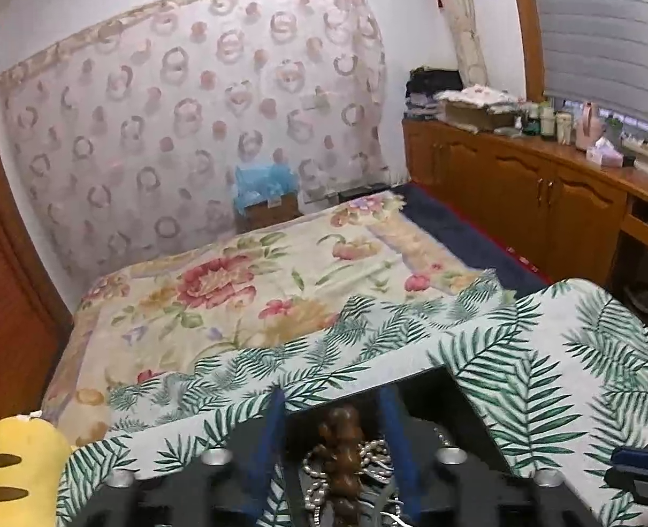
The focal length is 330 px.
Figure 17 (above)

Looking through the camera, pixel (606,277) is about 95 centimeters away.
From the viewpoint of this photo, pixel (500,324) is 30 centimeters away.
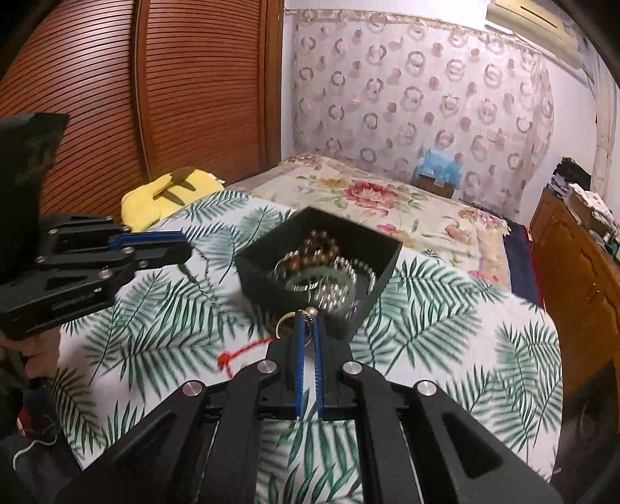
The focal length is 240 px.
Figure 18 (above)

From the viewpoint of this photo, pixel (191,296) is 26 centimeters away.
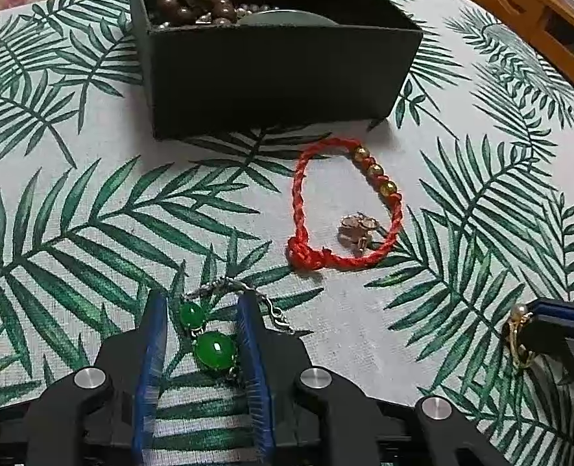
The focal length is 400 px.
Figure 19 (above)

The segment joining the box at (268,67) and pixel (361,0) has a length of 10 centimeters.
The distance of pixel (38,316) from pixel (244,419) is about 8 centimeters.
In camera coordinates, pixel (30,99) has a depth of 17 centimeters.
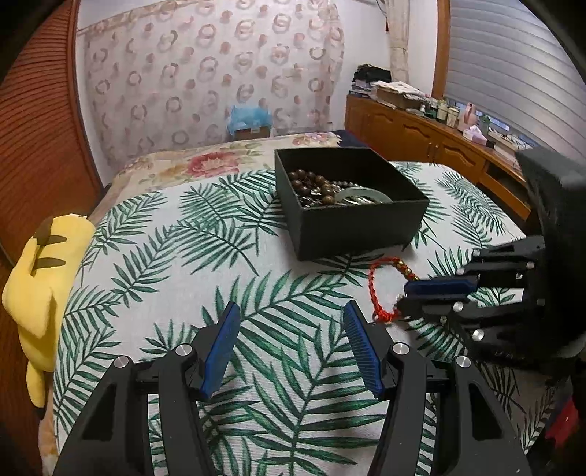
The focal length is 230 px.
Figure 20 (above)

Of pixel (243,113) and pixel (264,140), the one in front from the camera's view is pixel (264,140).
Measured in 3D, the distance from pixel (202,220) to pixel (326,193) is 14 centimeters.
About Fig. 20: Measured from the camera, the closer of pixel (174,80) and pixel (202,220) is pixel (202,220).
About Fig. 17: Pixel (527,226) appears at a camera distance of 133 centimeters.
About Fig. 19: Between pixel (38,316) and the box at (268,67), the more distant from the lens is the box at (268,67).
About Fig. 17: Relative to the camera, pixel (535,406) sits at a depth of 22 centimeters.
